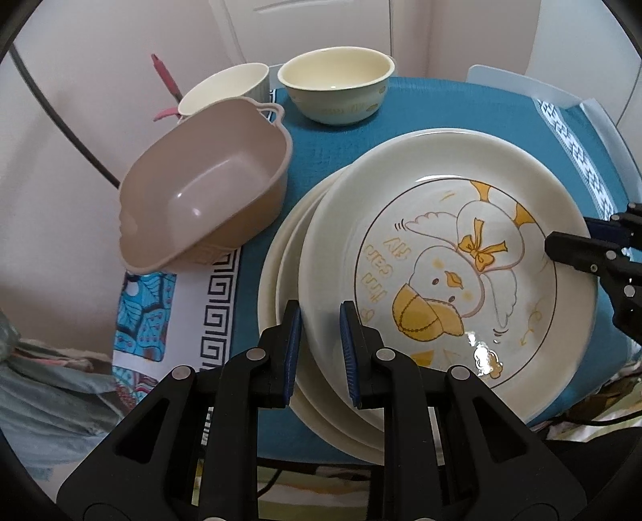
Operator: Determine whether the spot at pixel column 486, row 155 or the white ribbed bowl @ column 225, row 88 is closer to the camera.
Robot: The spot at pixel column 486, row 155 is in front.
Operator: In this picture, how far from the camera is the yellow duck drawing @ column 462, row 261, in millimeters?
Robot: Looks like 115 millimeters.
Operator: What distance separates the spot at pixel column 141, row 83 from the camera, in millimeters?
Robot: Estimated at 428 millimeters.
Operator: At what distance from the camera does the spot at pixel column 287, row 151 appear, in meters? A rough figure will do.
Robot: About 0.12 meters from the camera.
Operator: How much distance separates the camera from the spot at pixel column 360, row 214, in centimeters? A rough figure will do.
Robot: It's roughly 12 centimeters from the lens.
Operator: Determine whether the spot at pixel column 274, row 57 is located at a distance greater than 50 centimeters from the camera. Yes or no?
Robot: yes
